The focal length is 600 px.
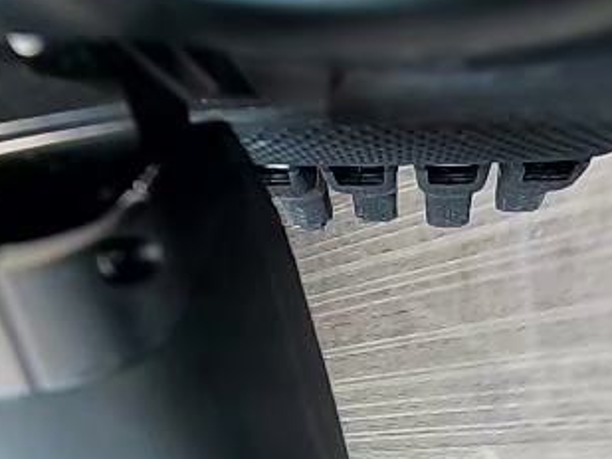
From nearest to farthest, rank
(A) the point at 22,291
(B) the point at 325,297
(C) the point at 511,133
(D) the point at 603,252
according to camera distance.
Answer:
(A) the point at 22,291 → (C) the point at 511,133 → (D) the point at 603,252 → (B) the point at 325,297

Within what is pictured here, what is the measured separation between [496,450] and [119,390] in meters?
0.686

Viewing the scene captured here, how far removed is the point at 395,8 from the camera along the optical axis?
4.8cm

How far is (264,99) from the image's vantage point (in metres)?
0.065

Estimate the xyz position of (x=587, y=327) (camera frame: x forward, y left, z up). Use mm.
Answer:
(596, -299, -101)

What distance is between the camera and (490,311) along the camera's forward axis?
686 mm

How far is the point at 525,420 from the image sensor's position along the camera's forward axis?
62.6 centimetres

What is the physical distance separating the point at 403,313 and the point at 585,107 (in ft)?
2.414

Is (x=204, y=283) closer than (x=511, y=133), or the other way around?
(x=204, y=283)

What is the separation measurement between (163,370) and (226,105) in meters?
0.031

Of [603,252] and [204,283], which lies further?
[603,252]

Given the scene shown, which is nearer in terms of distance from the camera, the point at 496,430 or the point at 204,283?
the point at 204,283

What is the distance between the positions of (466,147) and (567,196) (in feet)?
2.060

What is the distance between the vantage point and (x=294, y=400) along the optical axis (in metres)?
0.055

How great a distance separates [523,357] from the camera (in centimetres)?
64.2

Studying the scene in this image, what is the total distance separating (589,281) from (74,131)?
25.13 inches

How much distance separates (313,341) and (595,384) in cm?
61.4

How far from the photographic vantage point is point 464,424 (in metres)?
0.682

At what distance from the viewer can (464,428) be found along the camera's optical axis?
0.681 meters

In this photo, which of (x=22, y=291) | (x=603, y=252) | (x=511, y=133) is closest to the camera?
(x=22, y=291)

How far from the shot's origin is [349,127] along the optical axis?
7.1 cm

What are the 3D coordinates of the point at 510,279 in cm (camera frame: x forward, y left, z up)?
(67.4, -23.7, -5.6)

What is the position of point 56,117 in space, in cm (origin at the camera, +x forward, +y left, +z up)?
(5.7, 2.1, 0.9)
